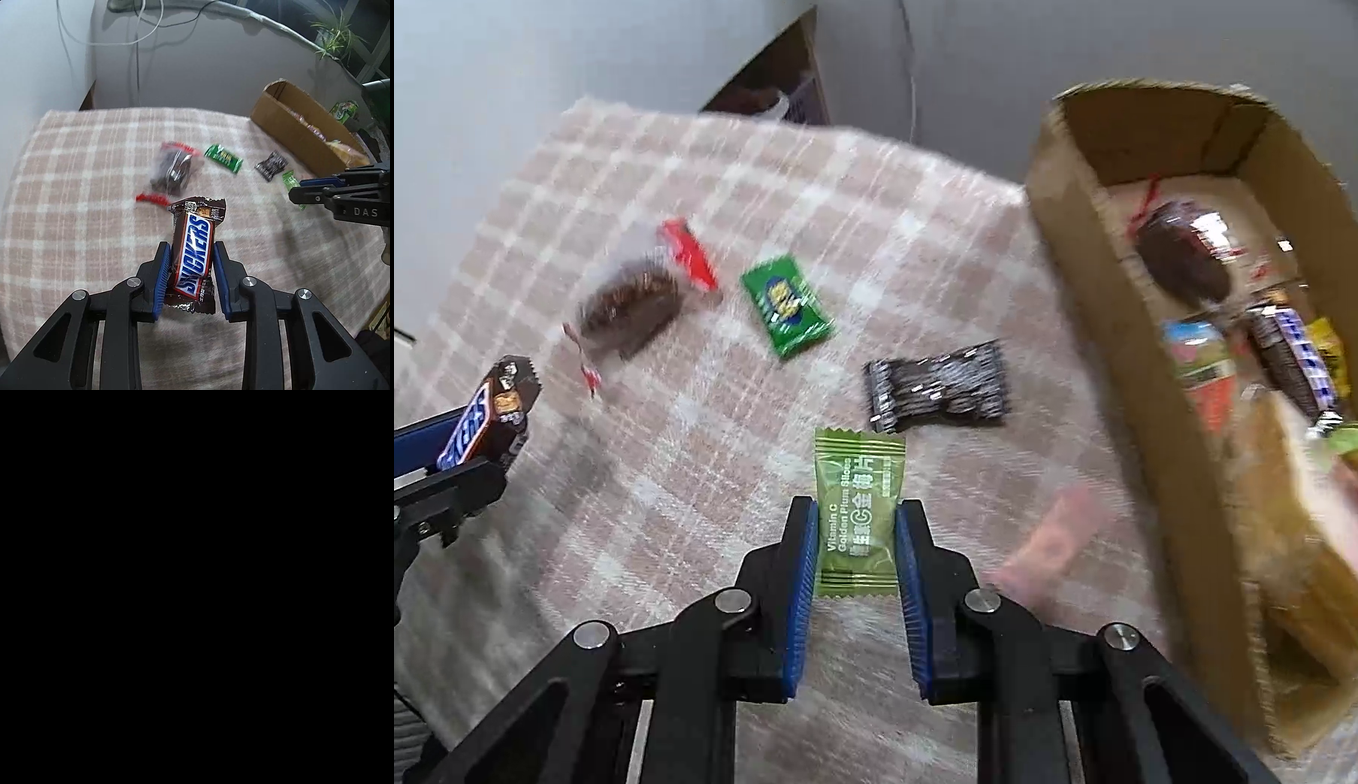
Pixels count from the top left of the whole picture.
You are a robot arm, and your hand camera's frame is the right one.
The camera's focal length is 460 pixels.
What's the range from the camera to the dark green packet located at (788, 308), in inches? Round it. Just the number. 7
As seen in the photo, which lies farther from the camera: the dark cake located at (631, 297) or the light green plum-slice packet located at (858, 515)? dark cake
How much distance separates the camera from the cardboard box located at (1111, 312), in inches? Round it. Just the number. 6
